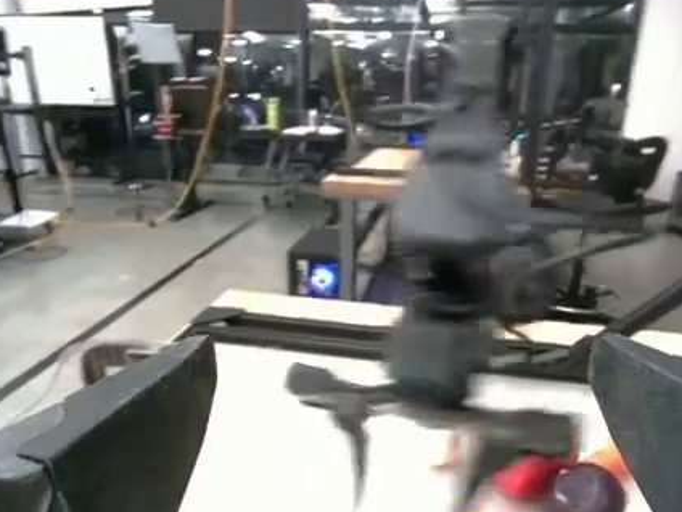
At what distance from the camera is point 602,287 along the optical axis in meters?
2.96

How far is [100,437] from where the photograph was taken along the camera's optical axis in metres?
0.07

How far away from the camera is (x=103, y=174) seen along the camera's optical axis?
4810 millimetres

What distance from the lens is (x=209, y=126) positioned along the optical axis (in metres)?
3.85

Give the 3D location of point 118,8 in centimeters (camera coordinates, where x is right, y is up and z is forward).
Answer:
(-190.8, 211.6, 454.9)

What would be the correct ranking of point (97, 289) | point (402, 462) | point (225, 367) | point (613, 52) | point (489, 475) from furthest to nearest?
point (613, 52), point (97, 289), point (225, 367), point (402, 462), point (489, 475)

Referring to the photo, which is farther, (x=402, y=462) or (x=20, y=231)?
(x=20, y=231)

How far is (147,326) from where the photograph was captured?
2528mm

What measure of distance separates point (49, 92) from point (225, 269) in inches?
93.91

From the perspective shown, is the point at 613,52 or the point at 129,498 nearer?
the point at 129,498

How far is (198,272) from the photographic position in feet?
10.50

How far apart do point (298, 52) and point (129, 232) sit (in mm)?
1991

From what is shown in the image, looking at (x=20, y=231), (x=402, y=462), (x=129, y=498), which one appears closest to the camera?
(x=129, y=498)

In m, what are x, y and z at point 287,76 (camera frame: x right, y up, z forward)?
(-0.450, 1.508, 4.438)

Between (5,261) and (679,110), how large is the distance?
4.90 metres

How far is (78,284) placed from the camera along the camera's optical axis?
3011 millimetres

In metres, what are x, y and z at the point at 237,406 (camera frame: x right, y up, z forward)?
(-0.118, -0.172, 0.593)

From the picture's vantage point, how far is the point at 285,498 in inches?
18.07

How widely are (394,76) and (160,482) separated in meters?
4.63

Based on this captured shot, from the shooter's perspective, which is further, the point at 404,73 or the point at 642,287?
the point at 404,73

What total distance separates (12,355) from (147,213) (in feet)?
7.59

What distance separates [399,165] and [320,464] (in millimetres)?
1818

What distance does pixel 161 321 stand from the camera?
8.426 feet
